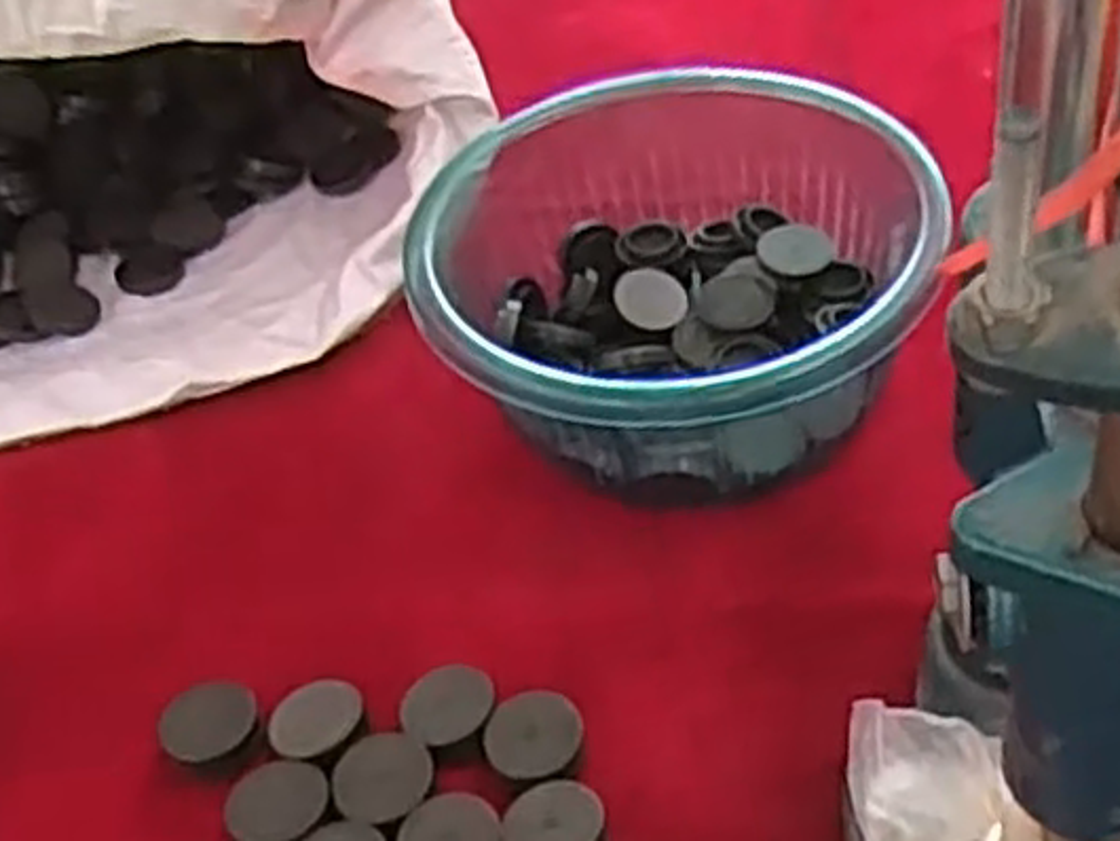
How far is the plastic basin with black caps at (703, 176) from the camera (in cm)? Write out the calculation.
Edge pixels: (404, 236), (952, 236)
Physical size ≈ 23.0 cm
Size in the image = 952 - 404 = 548 px
Focal length ≈ 1430 px
Depth = focal length × physical size / size in the image = 1430 × 23.0 / 548 = 60.0 cm
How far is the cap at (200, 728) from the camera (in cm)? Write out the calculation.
Edge pixels: (157, 722), (258, 722)
Physical size ≈ 3.5 cm
Size in the image = 258 - 157 = 101 px
Depth = focal length × physical size / size in the image = 1430 × 3.5 / 101 = 49.6 cm
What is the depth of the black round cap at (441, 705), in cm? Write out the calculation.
Edge pixels: (400, 705), (494, 705)
Physical size ≈ 3.3 cm
Size in the image = 494 - 400 = 94 px
Depth = focal length × physical size / size in the image = 1430 × 3.3 / 94 = 50.2 cm
